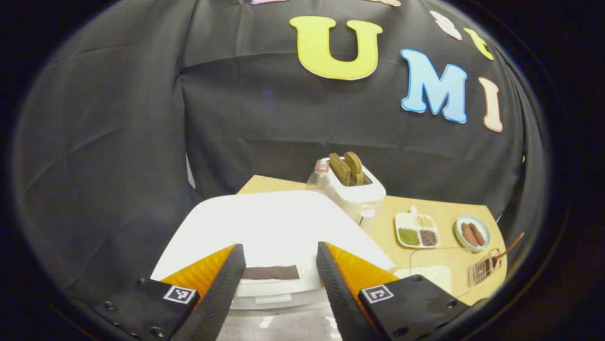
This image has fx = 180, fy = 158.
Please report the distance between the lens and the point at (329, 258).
Approximately 12.2 cm.
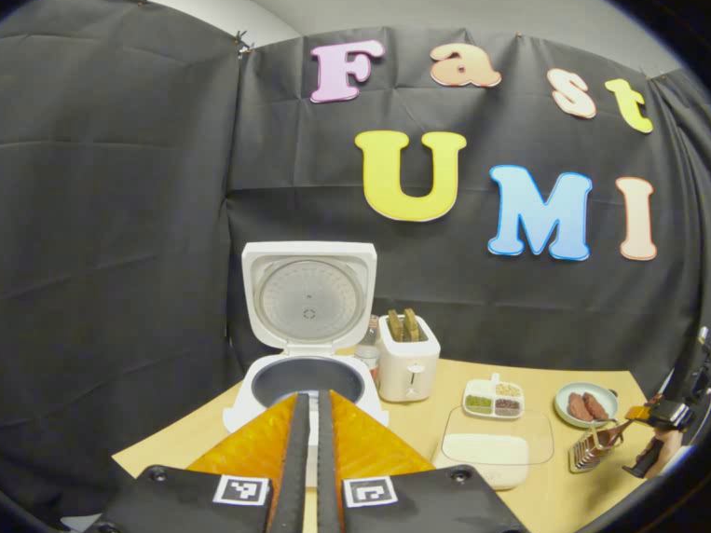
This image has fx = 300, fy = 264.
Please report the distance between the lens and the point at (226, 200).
Approximately 107.4 cm.
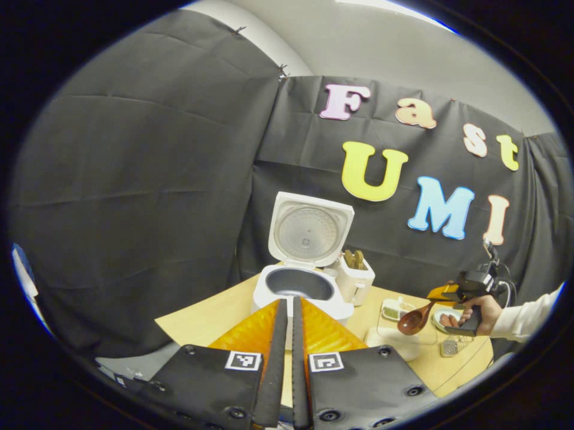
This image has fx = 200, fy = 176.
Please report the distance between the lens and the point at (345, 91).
Approximately 94.5 cm.
